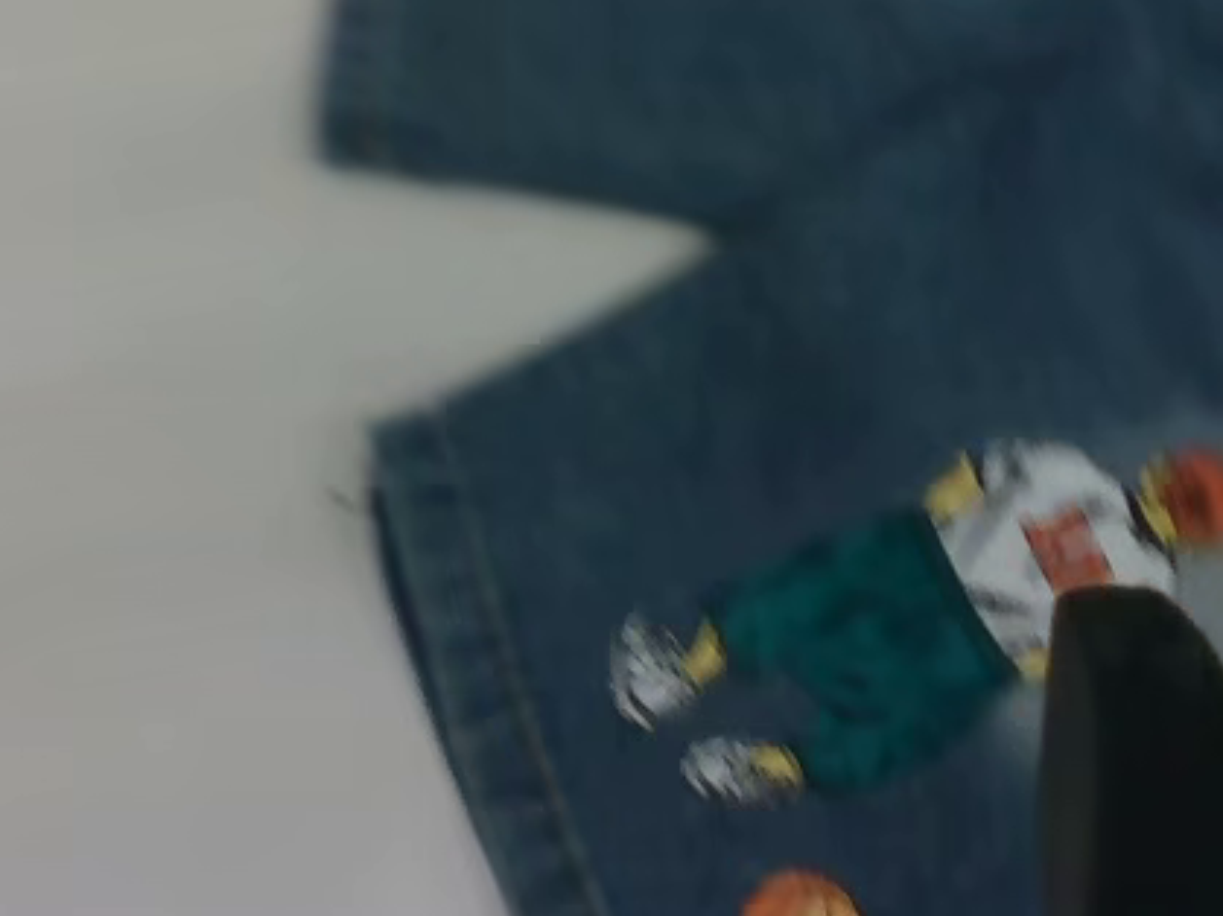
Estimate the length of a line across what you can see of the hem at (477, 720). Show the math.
Real size ≈ 2.3 cm
Opposite edges: (438, 733), (533, 702)
Size in the image = sqrt((533 - 438)^2 + (733 - 702)^2) = 100 px
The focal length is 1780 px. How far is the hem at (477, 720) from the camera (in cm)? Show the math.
Depth = focal length * real size / size in the image = 1780 * 2.3 / 100 = 40.9 cm
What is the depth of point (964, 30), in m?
0.52
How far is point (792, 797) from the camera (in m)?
0.41
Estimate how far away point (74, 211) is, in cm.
47.5
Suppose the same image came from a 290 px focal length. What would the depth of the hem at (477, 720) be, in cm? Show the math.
Depth = focal length * real size / size in the image = 290 * 2.3 / 100 = 6.7 cm
